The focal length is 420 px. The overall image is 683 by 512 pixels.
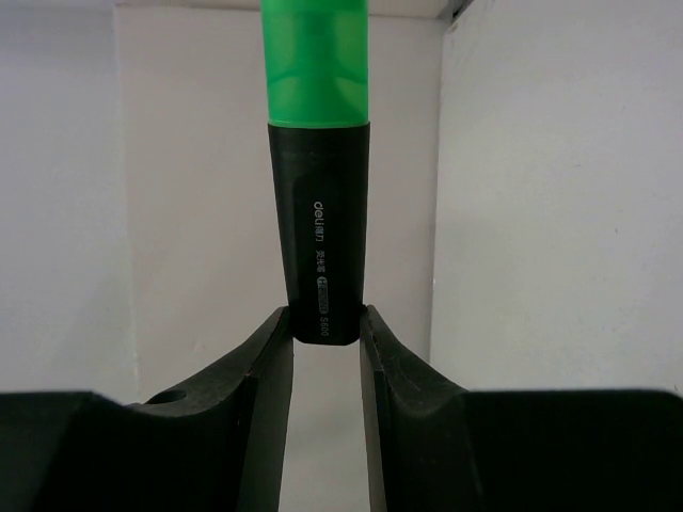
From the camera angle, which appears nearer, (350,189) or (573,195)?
(350,189)

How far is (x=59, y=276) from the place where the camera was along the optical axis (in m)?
0.735

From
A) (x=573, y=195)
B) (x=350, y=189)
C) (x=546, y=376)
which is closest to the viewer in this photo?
(x=350, y=189)

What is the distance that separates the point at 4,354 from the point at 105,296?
21.0 cm

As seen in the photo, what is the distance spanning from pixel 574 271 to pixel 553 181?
9.8 cm

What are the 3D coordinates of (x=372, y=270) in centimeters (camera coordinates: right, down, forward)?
(5.8, 2.2, 83.4)

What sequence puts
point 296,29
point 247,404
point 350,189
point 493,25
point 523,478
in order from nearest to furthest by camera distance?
point 523,478 → point 247,404 → point 296,29 → point 350,189 → point 493,25

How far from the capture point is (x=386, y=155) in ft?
2.613

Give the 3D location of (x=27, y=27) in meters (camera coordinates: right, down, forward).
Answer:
(-0.504, -0.370, 0.666)

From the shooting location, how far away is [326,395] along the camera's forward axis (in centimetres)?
87.3

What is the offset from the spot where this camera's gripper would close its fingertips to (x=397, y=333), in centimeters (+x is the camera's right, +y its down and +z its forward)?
(11.5, 13.2, 71.3)

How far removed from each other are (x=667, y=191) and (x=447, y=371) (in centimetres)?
50.3

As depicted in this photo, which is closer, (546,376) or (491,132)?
(546,376)

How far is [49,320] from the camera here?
2.447ft

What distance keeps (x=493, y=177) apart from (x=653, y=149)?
0.256 m

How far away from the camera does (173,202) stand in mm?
769

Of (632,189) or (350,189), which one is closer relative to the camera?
(350,189)

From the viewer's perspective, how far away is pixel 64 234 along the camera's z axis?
72.4 centimetres

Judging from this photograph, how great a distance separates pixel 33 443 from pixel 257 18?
0.836m

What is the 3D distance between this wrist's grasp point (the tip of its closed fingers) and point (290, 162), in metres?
0.058

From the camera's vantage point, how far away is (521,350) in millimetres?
498

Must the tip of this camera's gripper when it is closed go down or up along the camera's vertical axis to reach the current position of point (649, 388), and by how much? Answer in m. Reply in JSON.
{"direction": "down", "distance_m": 0.079}

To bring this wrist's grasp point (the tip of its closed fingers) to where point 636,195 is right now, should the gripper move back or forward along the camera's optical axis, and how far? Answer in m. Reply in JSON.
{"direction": "forward", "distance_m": 0.179}

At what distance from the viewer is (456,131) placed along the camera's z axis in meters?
0.696

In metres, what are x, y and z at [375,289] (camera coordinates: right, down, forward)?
(0.063, 0.061, 0.841)

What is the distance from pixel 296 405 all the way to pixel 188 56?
27.35 inches

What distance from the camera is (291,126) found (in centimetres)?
10.9
